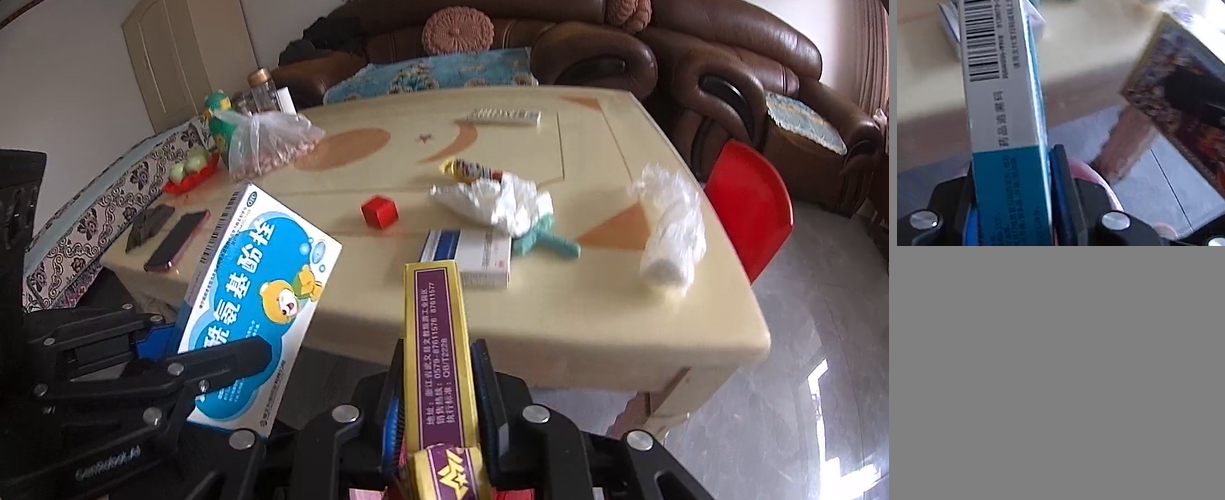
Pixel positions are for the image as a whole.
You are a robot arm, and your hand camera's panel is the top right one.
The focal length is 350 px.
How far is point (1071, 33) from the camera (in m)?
0.35
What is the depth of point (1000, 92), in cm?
9.1
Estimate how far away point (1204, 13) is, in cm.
39.9
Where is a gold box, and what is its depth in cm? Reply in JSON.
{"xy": [1217, 152], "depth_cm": 14.4}
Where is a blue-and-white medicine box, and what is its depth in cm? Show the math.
Pixel: (1002, 75)
Endpoints: (970, 142), (1046, 134)
Span in pixels = √((1046 - 970)² + (142 - 134)²) = 76 px
Physical span ≈ 2.0 cm
Distance from the camera = focal length × physical span / span in pixels = 350 × 2.0 / 76 = 9.2 cm
